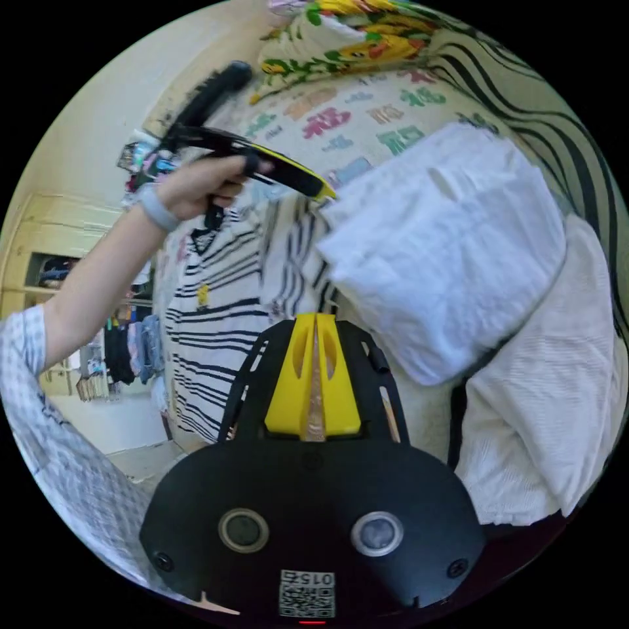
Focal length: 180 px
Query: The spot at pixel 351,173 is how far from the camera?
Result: 22.6 cm
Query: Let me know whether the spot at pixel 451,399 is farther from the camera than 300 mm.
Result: no
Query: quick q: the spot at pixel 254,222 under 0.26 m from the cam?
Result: no
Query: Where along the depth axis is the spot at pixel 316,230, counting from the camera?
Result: 25.1 cm
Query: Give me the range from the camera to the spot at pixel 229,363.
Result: 34.6 cm
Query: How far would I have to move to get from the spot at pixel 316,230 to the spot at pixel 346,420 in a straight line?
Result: 25.2 cm
